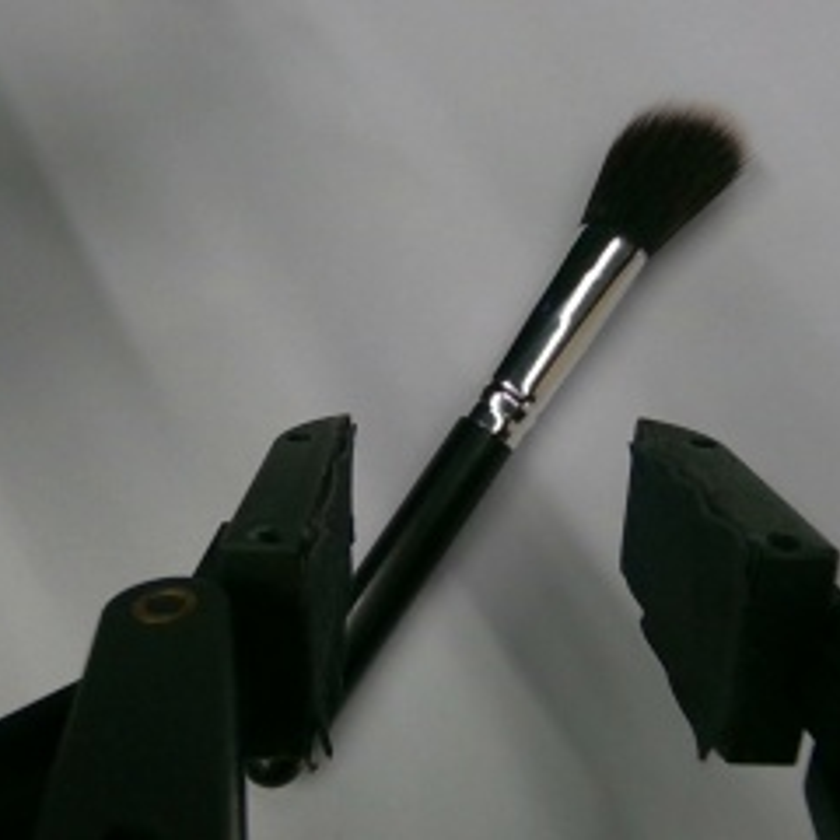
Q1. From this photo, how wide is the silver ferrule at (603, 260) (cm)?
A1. 1.2

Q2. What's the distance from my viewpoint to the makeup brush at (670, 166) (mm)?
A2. 150

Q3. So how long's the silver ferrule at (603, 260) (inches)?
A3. 1.8

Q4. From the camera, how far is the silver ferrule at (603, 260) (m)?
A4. 0.148

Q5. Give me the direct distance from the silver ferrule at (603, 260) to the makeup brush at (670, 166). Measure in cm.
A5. 2.4

